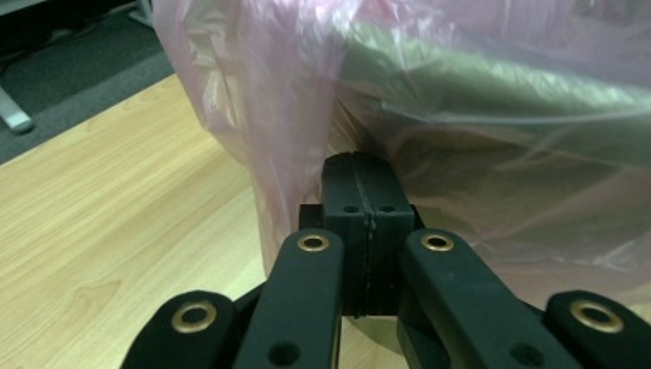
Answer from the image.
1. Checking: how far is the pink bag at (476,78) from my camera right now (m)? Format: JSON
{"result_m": 0.087}
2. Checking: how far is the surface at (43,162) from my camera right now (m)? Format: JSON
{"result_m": 0.326}
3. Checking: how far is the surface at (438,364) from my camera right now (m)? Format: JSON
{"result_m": 0.069}
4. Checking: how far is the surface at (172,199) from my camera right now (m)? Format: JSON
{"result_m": 0.296}
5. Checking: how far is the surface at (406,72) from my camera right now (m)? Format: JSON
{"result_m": 0.091}
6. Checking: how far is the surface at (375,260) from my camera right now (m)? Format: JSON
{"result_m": 0.084}
